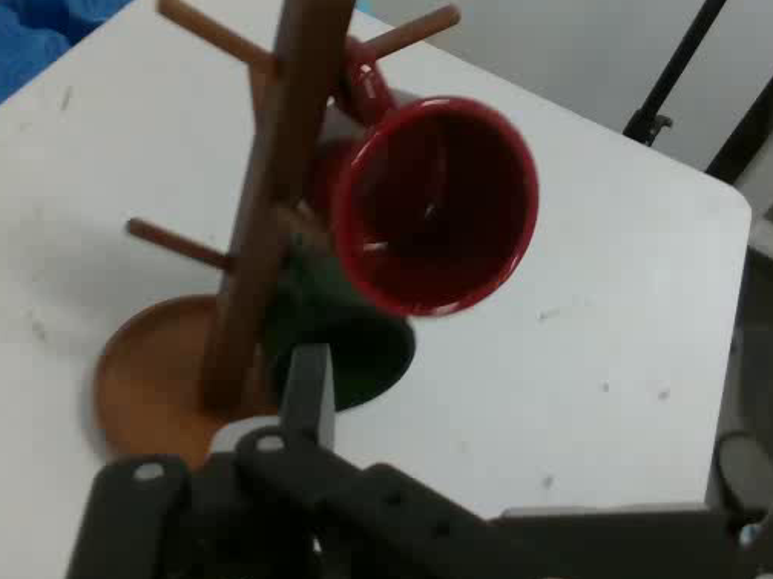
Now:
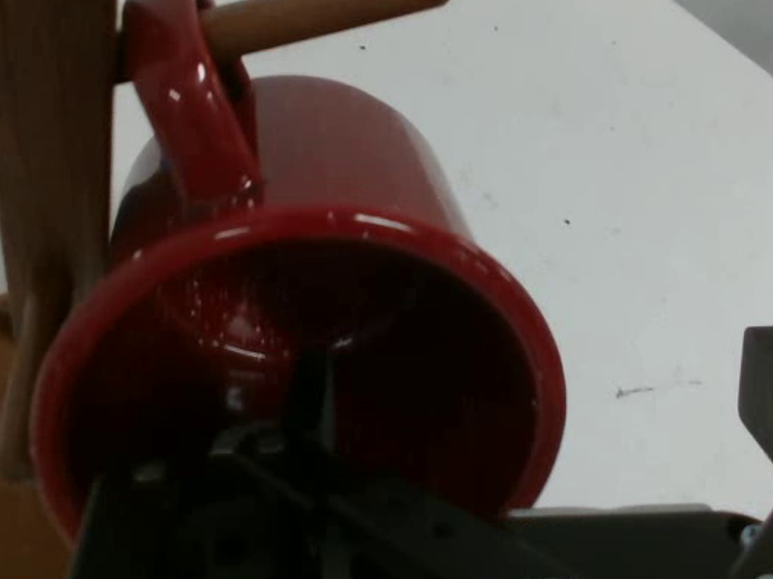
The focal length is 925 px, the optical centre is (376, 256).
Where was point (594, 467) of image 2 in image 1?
[537, 359]
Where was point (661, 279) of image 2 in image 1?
[547, 247]
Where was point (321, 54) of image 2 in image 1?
hidden
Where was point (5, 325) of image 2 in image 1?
[228, 261]
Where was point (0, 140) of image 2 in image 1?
[284, 120]
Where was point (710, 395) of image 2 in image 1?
[596, 309]
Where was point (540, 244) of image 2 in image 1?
hidden
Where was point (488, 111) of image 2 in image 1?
hidden
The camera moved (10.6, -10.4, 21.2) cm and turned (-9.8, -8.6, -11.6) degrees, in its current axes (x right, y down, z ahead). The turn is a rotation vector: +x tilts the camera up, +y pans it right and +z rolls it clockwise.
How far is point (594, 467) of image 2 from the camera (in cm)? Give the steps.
In image 1: (537, 359)
Lens distortion: small
Corrected for the turn = (537, 359) rotated by (9.8, 8.6, 11.6) degrees = (674, 247)
Parallax in y = 247 - 467 = -220 px
Pixels from centre = 247 - 256 = -9 px
Depth = (focal length * move down - pixels from centre * move ahead) / parallax = (925 * (-10.4) - (-9) * 21.2) / (-220) = (-9620 - (-190.8)) / (-220) = -9429.2 / (-220) = 42.9 cm
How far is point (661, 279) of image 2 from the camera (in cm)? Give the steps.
In image 1: (547, 247)
Lens distortion: small
Corrected for the turn = (547, 247) rotated by (9.8, 8.6, 11.6) degrees = (713, 136)
Parallax in y = 136 - 279 = -143 px
Pixels from centre = 136 - 256 = -120 px
Depth = (focal length * move down - pixels from centre * move ahead) / parallax = (925 * (-10.4) - (-120) * 21.2) / (-143) = (-9620 - (-2544)) / (-143) = -7076 / (-143) = 49.5 cm
